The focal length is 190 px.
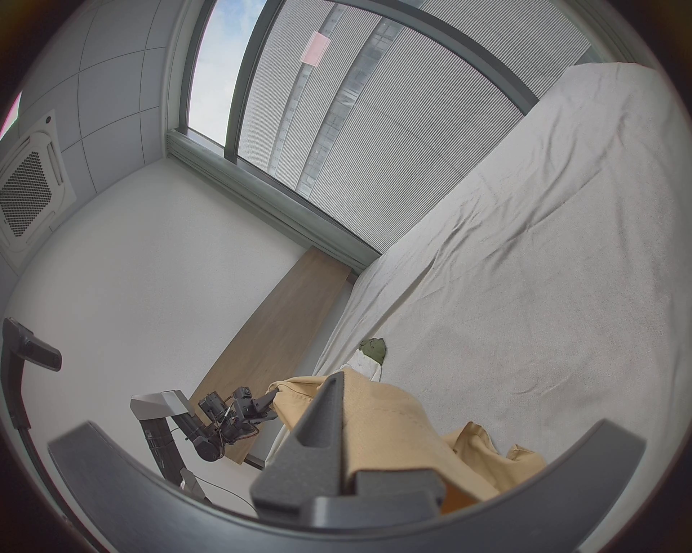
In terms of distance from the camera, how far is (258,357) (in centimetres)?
94.2

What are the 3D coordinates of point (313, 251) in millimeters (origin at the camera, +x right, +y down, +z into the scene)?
(-261, -206, 1509)

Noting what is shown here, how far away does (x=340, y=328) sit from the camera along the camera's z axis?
1.06 metres

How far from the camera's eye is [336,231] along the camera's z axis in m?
1.36

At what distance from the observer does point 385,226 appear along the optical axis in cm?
131.5

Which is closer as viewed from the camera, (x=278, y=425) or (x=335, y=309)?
(x=278, y=425)

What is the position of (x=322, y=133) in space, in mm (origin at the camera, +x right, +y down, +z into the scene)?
(-151, -949, 1042)

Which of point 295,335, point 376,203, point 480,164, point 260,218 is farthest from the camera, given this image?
point 260,218

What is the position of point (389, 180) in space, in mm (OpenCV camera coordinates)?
(285, -613, 1093)

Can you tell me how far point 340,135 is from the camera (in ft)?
3.33

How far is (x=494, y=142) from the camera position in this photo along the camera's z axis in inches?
27.17

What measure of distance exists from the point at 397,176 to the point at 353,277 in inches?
33.59

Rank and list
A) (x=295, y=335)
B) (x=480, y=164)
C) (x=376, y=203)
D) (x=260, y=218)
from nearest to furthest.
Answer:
(x=480, y=164) → (x=295, y=335) → (x=376, y=203) → (x=260, y=218)

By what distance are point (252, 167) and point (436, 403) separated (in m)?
1.90

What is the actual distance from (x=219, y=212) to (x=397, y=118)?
4.913ft

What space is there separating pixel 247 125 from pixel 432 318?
5.959ft

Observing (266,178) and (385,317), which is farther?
(266,178)

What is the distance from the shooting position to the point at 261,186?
128.7cm

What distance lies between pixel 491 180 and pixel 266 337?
131.4 cm

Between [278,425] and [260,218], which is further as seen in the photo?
[260,218]

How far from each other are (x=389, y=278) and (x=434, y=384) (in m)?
0.63

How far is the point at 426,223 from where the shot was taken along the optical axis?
2.966 feet

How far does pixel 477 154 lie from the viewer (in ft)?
2.54
